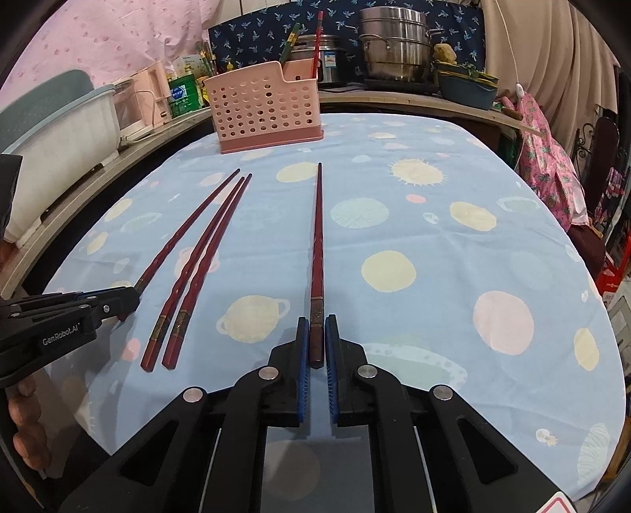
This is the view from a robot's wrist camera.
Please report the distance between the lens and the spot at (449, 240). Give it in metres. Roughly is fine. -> The camera sees the spot at (449, 240) at a depth of 0.17m.
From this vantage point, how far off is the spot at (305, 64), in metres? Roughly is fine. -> The spot at (305, 64) is at a depth of 0.31m.
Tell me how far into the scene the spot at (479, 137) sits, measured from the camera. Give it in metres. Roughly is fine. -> The z-distance from the camera to the spot at (479, 137) is 0.63m.
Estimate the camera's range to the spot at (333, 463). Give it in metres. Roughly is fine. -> Along the camera's viewing axis, the spot at (333, 463) is 0.08m out.
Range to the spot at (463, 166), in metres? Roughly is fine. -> The spot at (463, 166) is at a depth of 0.26m.
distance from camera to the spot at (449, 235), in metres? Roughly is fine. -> The camera is separated from the spot at (449, 235) by 0.17m.
